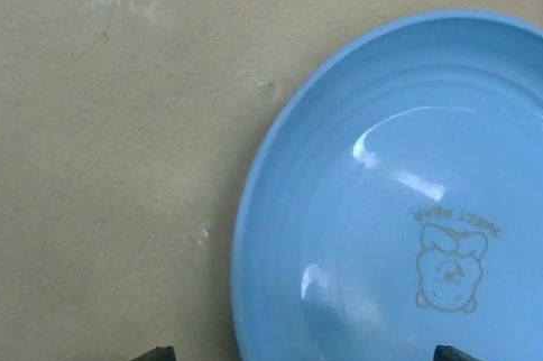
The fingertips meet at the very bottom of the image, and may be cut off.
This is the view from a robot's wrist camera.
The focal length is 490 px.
**Question:** how much further forward from the fingertips to the blue plate at column 456, row 215
Use centimeters. Round it. Just the number.
**Answer:** 8

**Question:** Lateral offset direction of the blue plate at column 456, row 215 relative to the TCP: left or right?
**Answer:** right

